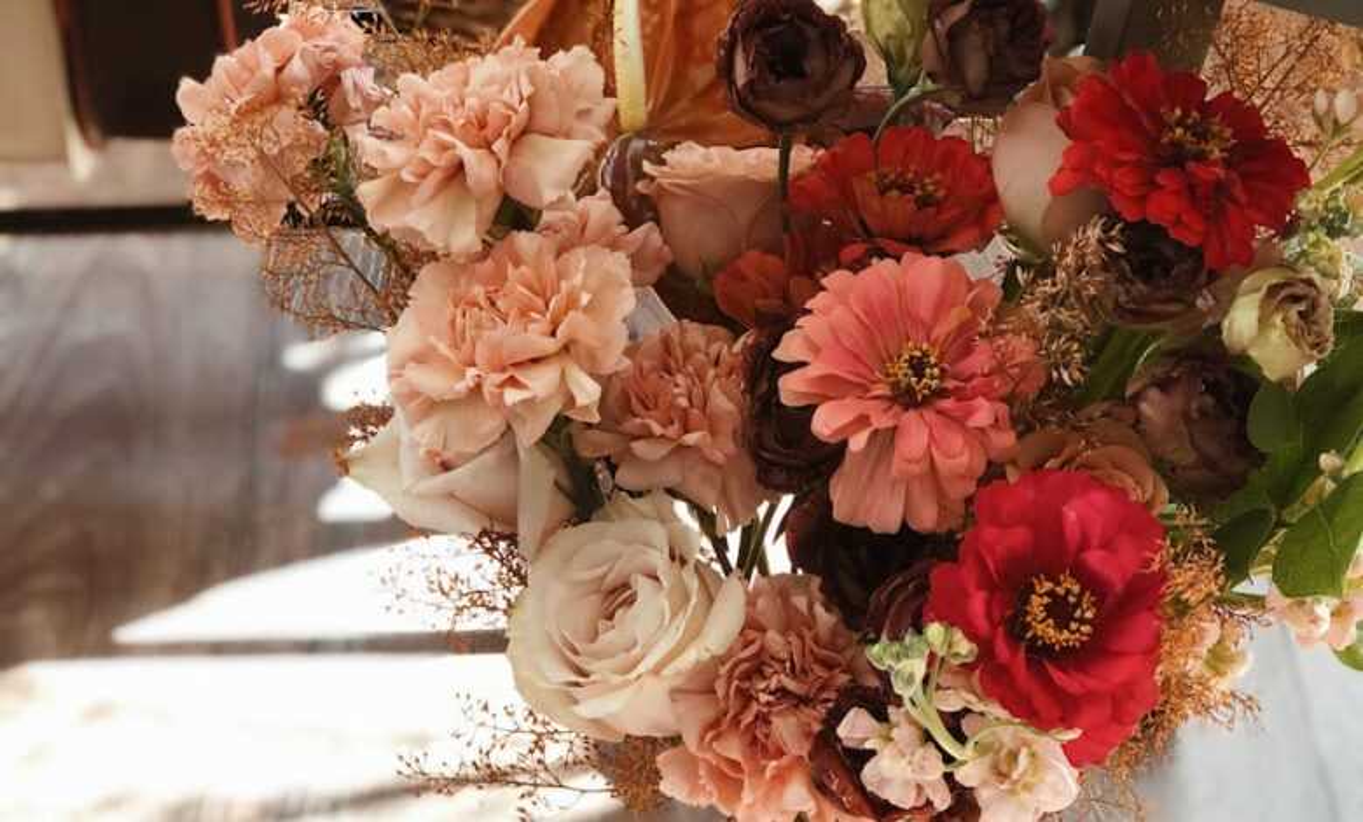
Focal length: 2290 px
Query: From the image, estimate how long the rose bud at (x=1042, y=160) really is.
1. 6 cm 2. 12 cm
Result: 1. 6 cm
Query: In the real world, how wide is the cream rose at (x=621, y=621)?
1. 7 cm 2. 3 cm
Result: 1. 7 cm
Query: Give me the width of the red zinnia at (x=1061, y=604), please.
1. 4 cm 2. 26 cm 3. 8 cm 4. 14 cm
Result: 3. 8 cm
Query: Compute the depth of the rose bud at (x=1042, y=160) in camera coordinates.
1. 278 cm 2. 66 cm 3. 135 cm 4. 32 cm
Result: 2. 66 cm
